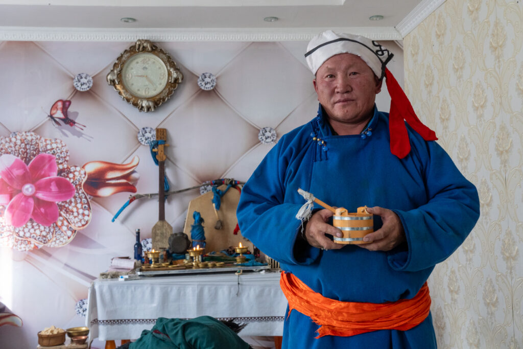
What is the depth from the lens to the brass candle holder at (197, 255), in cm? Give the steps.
Opposite edges: (197, 244), (197, 268)
True size across the view ≈ 14.7 cm
Size in pixels = 268 - 244 = 24 px
Focal length ≈ 490 px
Depth = focal length · true size / size in pixels = 490 · 14.7 / 24 = 300.1 cm
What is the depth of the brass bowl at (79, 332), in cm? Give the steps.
Opposite edges: (66, 333), (89, 330)
True size across the view ≈ 14.4 cm
Size in pixels = √((89 - 66)² + (333 - 330)²) = 23 px
Depth = focal length · true size / size in pixels = 490 · 14.4 / 23 = 306.8 cm
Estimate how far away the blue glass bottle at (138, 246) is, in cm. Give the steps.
Opposite edges: (138, 228), (138, 260)
True size across the view ≈ 21.8 cm
Size in pixels = 260 - 228 = 32 px
Depth = focal length · true size / size in pixels = 490 · 21.8 / 32 = 333.8 cm
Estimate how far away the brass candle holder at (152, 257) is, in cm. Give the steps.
Opposite edges: (152, 249), (152, 266)
True size across the view ≈ 11.0 cm
Size in pixels = 266 - 249 = 17 px
Depth = focal length · true size / size in pixels = 490 · 11.0 / 17 = 317.1 cm
